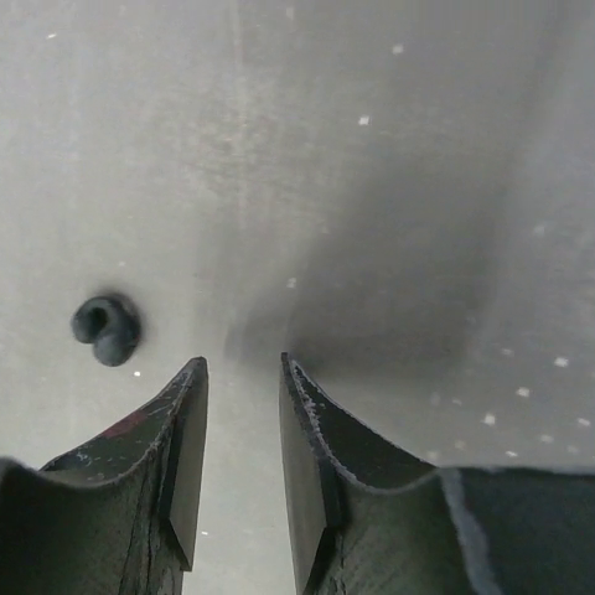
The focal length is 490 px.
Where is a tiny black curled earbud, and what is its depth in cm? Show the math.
Location: (103, 322)
Edges: (83, 304), (133, 350)
Span in the image = √((133 - 83)² + (350 - 304)²) = 68 px
Actual span ≈ 2.5 cm
Distance = focal length · actual span / span in the image = 490 · 2.5 / 68 = 18.0 cm
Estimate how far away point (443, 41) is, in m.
0.105
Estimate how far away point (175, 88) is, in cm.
13.8
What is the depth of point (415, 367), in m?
0.133
